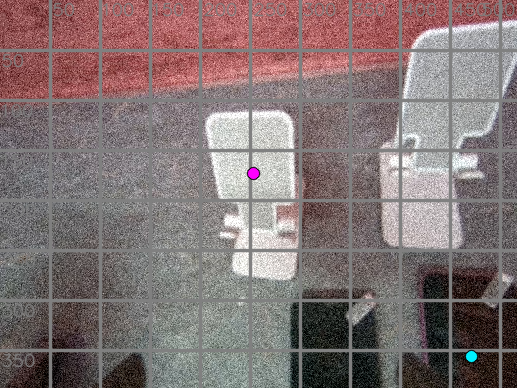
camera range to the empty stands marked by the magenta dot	8.0 in.
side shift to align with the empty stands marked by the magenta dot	Left by 0.3 in.
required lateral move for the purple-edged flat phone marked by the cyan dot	Right.
